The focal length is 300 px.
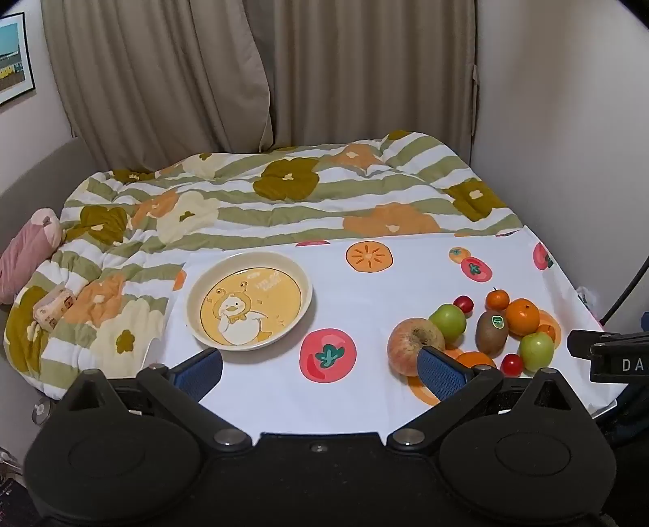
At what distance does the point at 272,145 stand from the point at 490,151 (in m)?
1.058

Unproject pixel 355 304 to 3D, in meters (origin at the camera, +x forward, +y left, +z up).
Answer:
(0.453, -0.053, -0.036)

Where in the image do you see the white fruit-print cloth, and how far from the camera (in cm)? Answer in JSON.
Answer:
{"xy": [365, 292], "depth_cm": 46.7}

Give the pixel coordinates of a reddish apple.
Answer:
[412,345]

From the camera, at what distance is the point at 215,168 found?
125.0cm

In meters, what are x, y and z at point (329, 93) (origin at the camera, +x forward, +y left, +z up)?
(1.235, -0.046, 0.890)

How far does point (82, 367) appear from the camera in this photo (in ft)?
1.980

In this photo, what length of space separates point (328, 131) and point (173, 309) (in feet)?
4.086

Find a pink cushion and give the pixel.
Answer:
[29, 251]

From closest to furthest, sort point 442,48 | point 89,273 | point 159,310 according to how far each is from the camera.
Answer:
point 159,310 → point 89,273 → point 442,48

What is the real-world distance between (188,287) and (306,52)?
1193 mm

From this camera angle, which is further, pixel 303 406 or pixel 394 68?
pixel 394 68

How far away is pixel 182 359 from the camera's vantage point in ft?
1.303

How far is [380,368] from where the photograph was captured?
14.67 inches

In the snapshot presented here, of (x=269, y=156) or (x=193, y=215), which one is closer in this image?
(x=193, y=215)

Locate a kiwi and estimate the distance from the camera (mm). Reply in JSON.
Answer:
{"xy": [491, 332], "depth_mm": 356}

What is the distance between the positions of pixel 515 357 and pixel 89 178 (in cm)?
162.2

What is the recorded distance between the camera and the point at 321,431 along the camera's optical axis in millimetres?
320

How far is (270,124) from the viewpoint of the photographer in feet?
3.925

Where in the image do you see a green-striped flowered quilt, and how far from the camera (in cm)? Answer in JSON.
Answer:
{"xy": [283, 194], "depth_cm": 104.3}

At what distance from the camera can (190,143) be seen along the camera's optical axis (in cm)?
130.5

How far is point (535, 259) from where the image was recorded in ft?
1.570
